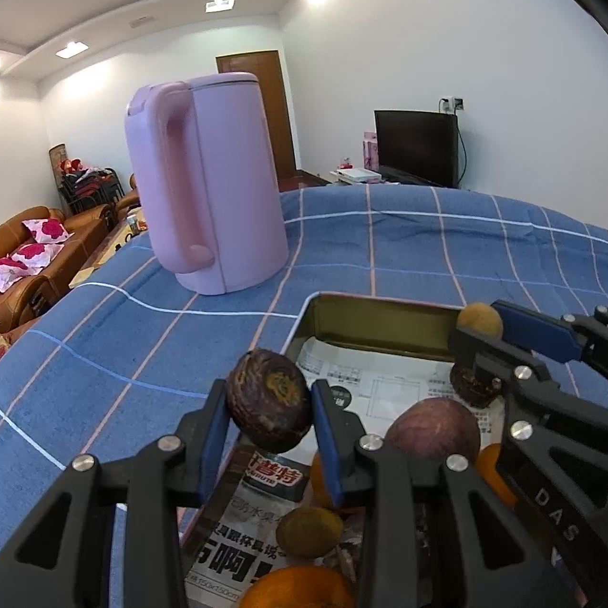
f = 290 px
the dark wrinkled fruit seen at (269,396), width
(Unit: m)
0.037 m
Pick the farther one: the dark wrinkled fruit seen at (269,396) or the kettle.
The kettle
